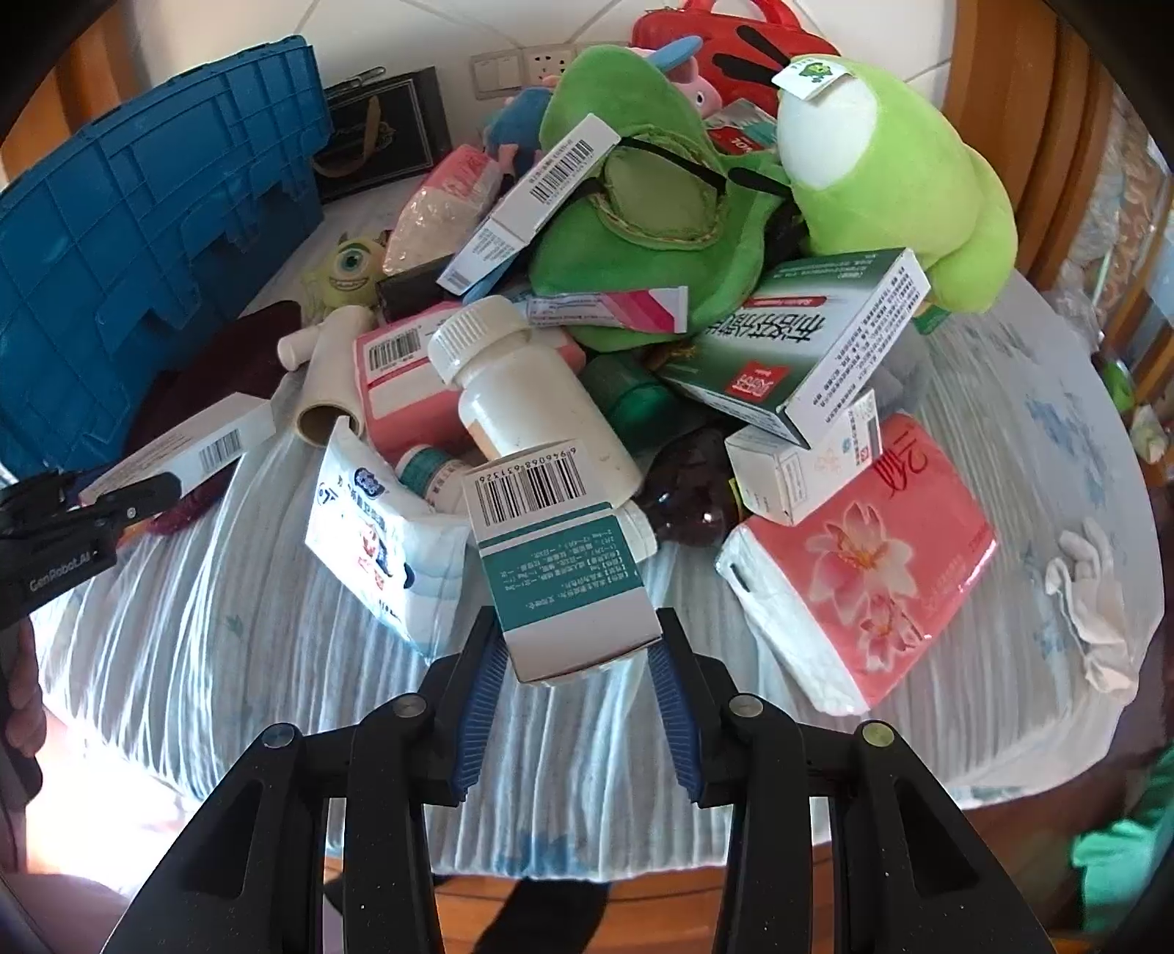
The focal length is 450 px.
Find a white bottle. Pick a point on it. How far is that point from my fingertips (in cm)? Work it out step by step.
Where the fingertips would meet: pixel (584, 624), depth ≈ 12.9 cm
White bottle: pixel (523, 398), depth ≈ 17.1 cm
Forward = object depth - fingertip depth = 17.1 - 12.9 = 4.2 cm
Right of the fingertips ≈ -2.3 cm
Down from the fingertips ≈ -7.5 cm
Straight-line distance = √(forward² + right² + down²) = √(4.2² + (-2.3)² + (-7.5)²) = 8.9 cm
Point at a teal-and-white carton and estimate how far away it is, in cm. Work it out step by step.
Position in the image: (572, 604)
Opposite edges: (488, 582), (624, 537)
Size in pixels = √((624 - 488)² + (582 - 537)²) = 143 px
Actual size ≈ 3.4 cm
Depth = focal length · actual size / size in pixels = 450 · 3.4 / 143 = 10.7 cm
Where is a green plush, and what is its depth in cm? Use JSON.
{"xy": [658, 227], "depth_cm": 21.0}
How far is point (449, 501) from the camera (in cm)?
19.3
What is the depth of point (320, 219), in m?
0.48
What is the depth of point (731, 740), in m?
0.07
